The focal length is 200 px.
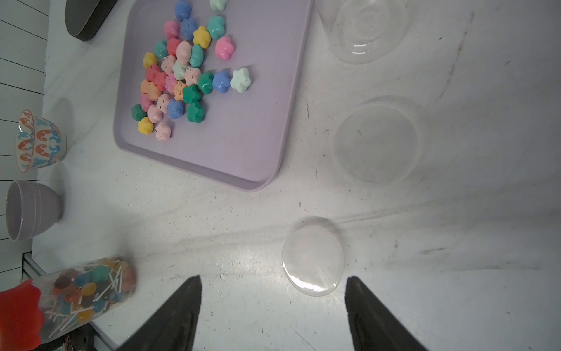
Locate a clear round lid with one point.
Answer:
[313, 261]

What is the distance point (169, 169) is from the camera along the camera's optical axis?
28.1cm

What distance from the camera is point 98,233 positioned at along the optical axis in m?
0.368

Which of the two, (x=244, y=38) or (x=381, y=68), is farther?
(x=244, y=38)

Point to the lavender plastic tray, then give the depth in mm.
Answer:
(242, 136), 223 mm

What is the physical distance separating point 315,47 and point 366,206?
0.147 meters

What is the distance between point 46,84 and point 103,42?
0.967 feet

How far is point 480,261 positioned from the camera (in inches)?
5.32

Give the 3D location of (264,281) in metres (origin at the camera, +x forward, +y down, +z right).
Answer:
(0.209, 0.105, -0.008)

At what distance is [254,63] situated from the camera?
0.712ft

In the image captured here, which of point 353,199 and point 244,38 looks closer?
point 353,199

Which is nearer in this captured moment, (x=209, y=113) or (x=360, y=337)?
(x=360, y=337)

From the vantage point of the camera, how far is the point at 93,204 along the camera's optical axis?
0.379m

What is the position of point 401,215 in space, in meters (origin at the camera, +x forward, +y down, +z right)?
(0.156, 0.030, 0.103)

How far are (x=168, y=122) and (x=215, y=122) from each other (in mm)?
86

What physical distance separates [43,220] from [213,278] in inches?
16.94

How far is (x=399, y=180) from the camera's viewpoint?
157 mm

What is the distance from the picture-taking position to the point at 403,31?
0.518ft

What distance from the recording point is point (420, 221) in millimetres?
151
